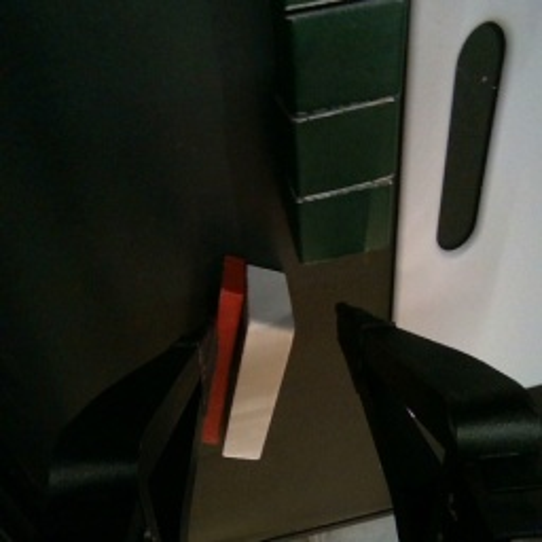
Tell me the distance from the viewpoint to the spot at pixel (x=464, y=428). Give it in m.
The distance between the lens and the spot at pixel (x=464, y=428) is 0.071 m.
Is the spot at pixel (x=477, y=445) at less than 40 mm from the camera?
No
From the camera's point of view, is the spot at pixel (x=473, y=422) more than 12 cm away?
No
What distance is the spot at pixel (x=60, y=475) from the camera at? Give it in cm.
The estimated depth of the spot at pixel (x=60, y=475) from the camera is 6.8 cm.
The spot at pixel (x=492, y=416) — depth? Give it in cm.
Measured from the camera, the spot at pixel (x=492, y=416) is 7.2 cm away.
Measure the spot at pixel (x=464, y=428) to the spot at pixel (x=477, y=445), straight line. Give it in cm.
The distance of the spot at pixel (x=464, y=428) from the spot at pixel (x=477, y=445) is about 0.4 cm.
